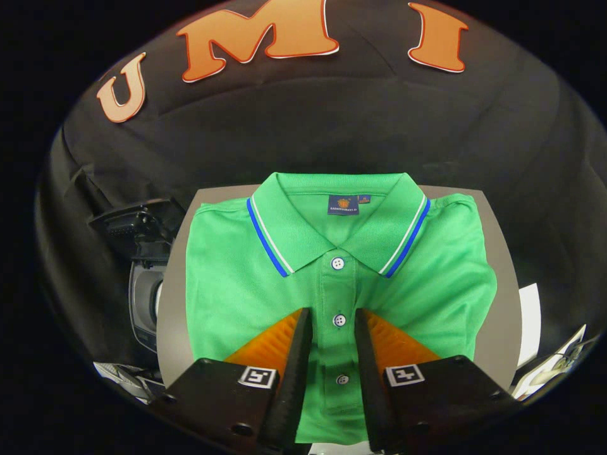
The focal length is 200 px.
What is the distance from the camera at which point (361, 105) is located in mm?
427

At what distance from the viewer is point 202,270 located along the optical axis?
166 mm

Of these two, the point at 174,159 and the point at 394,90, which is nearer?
the point at 394,90

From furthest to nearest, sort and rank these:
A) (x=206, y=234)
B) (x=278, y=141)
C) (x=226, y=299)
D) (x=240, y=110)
(x=278, y=141) → (x=240, y=110) → (x=206, y=234) → (x=226, y=299)

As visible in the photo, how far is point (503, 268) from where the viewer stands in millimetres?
125

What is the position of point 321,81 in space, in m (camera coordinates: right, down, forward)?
(0.025, -0.410, 0.368)

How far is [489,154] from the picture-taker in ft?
1.508

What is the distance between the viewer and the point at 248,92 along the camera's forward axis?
391mm

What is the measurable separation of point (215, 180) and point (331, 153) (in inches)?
17.28

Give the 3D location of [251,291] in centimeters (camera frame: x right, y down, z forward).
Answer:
(-4.3, 5.8, 15.3)

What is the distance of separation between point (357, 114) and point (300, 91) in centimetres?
17.1

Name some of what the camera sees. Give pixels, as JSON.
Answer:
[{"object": "grey tabletop", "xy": [501, 253]}]

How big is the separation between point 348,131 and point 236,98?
33.6 centimetres

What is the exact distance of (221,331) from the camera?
0.136 metres

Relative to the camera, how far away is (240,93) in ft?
1.280

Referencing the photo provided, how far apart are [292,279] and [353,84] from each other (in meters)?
0.516

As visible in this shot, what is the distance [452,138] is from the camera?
1.513ft

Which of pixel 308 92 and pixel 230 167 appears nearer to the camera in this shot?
pixel 308 92
